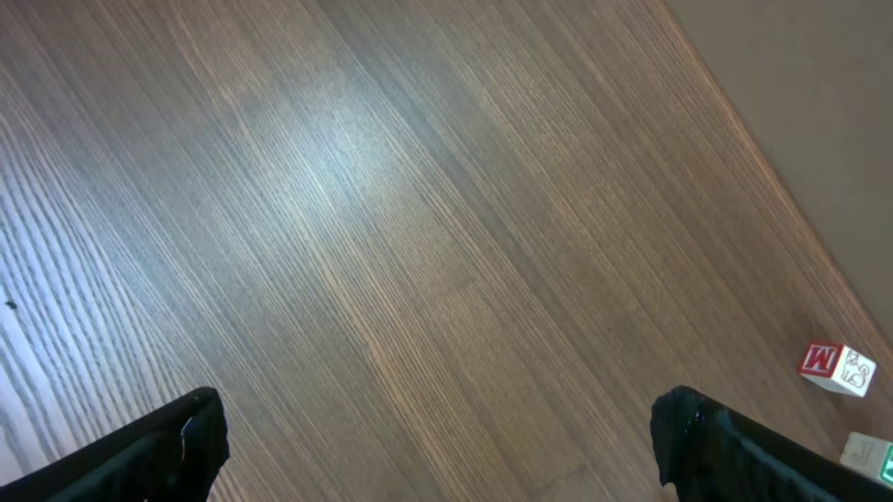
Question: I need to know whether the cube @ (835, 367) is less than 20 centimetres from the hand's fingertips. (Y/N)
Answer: N

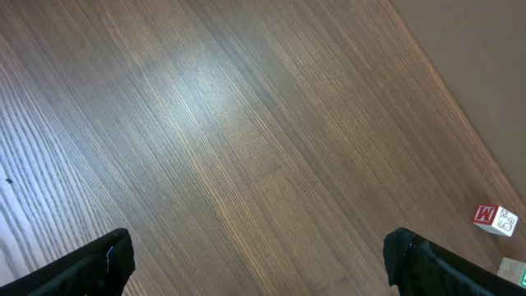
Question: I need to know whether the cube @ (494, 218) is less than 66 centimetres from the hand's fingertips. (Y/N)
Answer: Y

